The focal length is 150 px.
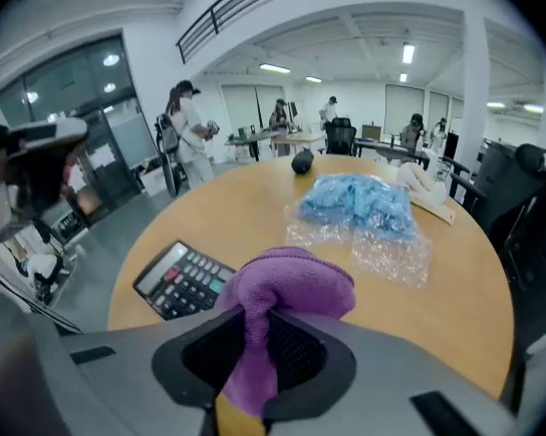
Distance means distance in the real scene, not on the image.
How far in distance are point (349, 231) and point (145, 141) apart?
15.040 feet

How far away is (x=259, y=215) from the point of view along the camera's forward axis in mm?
352

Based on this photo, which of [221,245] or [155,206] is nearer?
[221,245]

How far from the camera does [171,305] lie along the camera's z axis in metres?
0.17

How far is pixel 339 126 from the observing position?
2311 mm

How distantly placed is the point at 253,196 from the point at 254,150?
73.43 inches

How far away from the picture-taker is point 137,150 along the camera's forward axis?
2.72m

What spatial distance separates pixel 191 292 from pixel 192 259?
0.189 feet

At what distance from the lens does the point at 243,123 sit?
473.4 cm

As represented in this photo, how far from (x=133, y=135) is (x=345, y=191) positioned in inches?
179.41

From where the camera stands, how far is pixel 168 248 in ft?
0.74

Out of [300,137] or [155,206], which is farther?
[300,137]

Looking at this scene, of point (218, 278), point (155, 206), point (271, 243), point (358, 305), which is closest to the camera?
point (358, 305)

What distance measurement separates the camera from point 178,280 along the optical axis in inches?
7.61

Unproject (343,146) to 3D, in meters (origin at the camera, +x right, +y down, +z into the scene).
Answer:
(1.226, -1.234, 2.417)

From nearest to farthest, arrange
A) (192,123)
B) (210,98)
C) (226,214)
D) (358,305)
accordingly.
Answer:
(358,305)
(226,214)
(192,123)
(210,98)

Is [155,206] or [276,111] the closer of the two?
[155,206]

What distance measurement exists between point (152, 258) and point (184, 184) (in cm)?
326.7

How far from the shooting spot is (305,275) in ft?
0.31

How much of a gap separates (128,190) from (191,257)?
4.34 m

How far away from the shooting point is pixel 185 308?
0.17 meters

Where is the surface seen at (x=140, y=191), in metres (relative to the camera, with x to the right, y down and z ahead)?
(-3.370, -0.750, 3.031)

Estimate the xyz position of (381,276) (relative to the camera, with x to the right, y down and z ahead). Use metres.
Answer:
(0.164, 0.082, 0.191)
